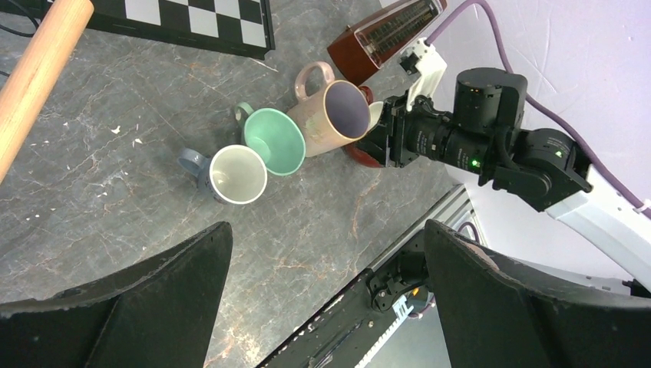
Would you agree or disagree with calling it a mistake to say the light green cup seen at (272, 136) is right of the gripper from the camera's view?
a: agree
b: disagree
a: agree
To nudge the light green cup seen at (272, 136) with the gripper, which way should the gripper head, left or right, from the camera's view?
a: right
b: left
b: left
